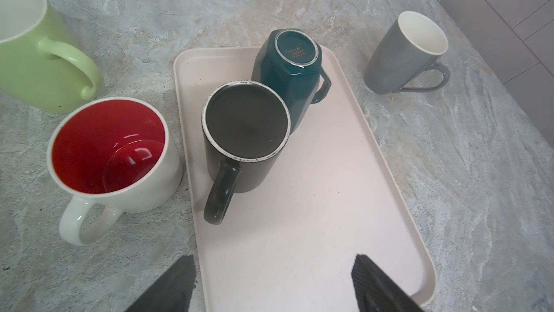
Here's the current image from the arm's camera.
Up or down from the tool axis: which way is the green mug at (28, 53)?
Up.
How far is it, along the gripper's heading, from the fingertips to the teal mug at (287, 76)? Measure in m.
0.145 m.
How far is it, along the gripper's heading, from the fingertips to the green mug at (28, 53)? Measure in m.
0.123 m.
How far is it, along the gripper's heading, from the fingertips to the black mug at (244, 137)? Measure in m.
0.097 m.
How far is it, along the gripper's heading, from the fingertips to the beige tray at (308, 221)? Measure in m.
0.123 m.
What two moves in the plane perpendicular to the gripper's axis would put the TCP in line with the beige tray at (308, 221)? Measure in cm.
Right by 4.0 cm and down by 10.7 cm.
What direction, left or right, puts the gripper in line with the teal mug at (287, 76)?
Right.
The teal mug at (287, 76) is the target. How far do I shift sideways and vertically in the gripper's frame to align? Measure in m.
Right by 0.011 m and up by 0.050 m.
